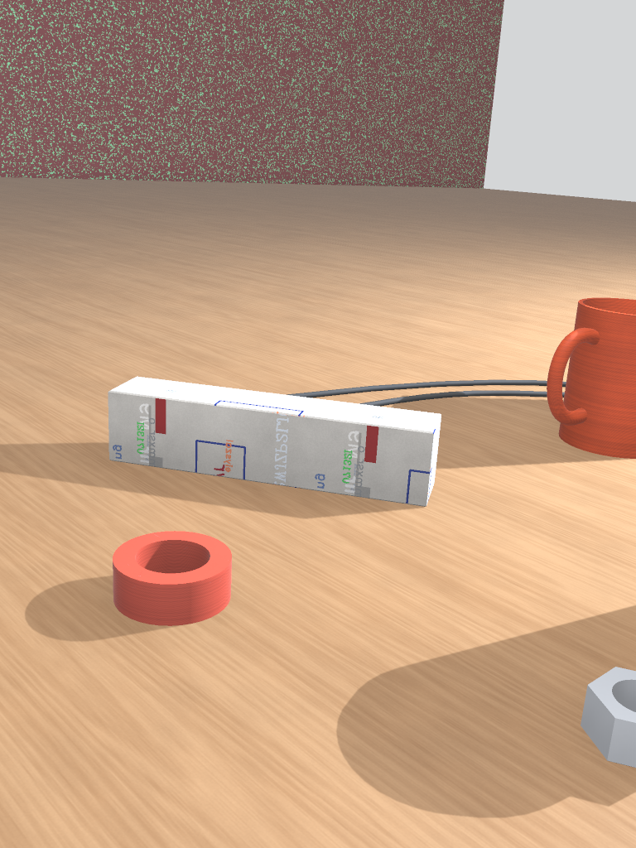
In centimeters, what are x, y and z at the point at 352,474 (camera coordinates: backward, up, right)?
(-49.3, -2.9, 2.0)

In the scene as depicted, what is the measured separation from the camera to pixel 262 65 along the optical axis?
443.4 centimetres

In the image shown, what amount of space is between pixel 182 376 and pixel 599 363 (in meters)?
0.338

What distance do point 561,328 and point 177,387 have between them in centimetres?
64.3

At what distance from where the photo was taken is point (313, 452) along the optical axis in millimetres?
495

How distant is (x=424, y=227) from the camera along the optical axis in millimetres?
2395

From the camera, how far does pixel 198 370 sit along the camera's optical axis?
2.464 feet

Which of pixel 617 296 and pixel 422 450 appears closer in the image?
pixel 422 450

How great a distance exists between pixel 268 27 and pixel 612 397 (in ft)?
14.218

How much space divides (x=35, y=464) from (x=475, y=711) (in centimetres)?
31.6

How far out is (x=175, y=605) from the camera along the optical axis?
13.81 inches

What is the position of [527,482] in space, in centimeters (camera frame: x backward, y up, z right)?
(-53.5, -3.6, 13.0)

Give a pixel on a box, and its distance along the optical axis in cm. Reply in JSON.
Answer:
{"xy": [276, 439], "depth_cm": 49.8}

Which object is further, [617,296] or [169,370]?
[617,296]

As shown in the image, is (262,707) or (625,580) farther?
(625,580)

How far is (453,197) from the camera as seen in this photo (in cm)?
428.2

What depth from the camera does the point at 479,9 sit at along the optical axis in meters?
5.397

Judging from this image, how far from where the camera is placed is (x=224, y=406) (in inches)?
19.70
